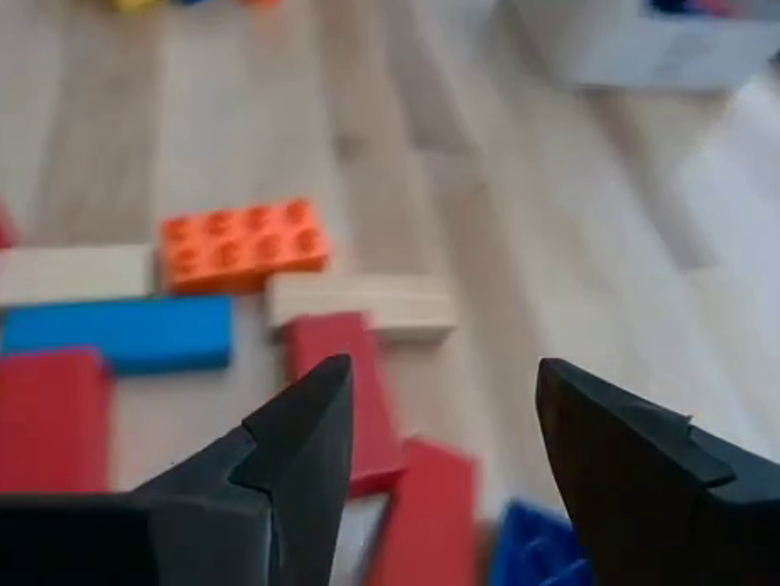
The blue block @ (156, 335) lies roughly 13 cm from the fingertips.
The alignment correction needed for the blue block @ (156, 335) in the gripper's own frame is 10 cm left and 3 cm down.
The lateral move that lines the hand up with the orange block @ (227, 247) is 8 cm left.
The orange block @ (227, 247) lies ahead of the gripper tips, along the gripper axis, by 11 cm.
